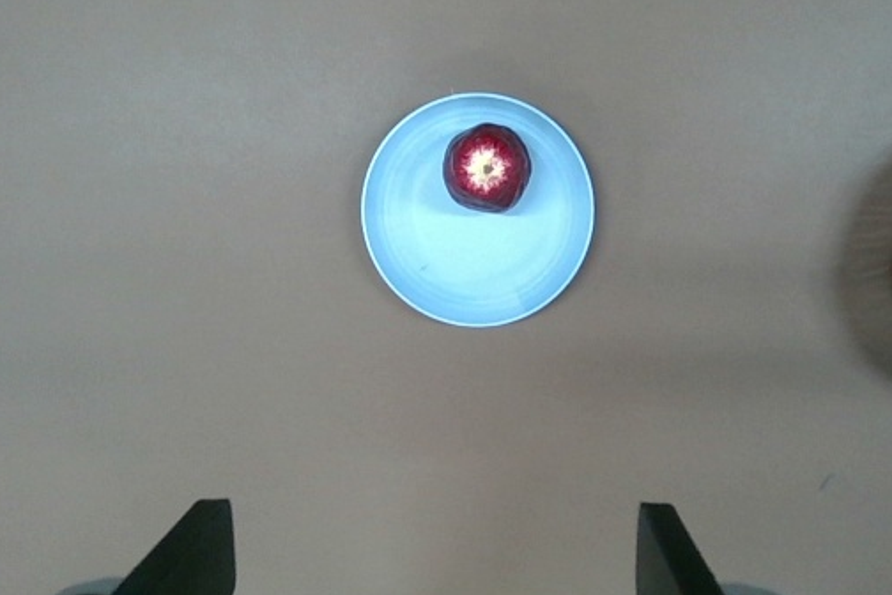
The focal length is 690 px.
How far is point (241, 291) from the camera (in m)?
0.631
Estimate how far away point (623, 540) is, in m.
0.658
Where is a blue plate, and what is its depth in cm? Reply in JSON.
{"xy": [473, 268], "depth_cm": 61.5}
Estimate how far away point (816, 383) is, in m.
0.628
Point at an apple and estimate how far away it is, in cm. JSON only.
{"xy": [489, 169], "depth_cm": 52.2}
